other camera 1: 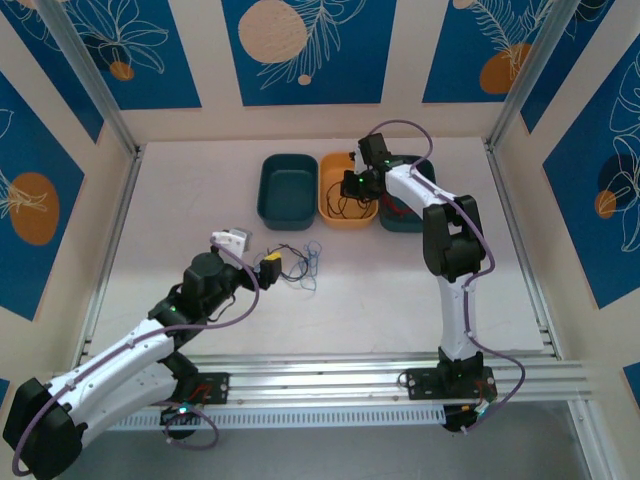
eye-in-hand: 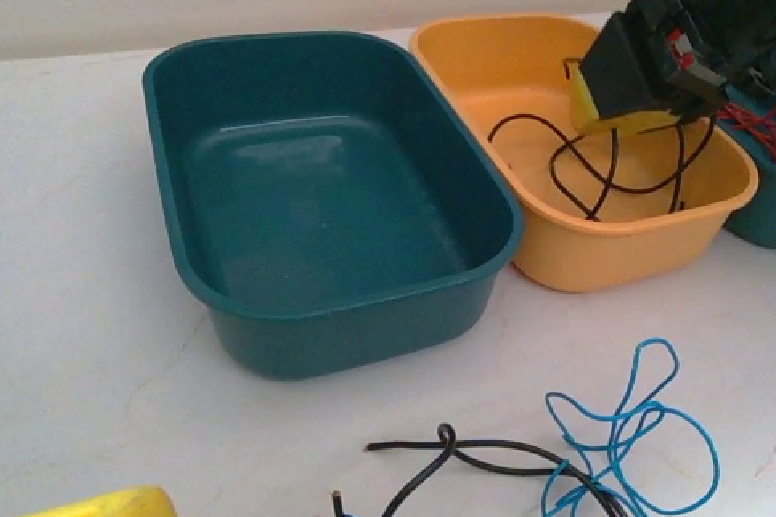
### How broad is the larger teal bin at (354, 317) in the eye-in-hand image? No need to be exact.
Approximately 0.16m.

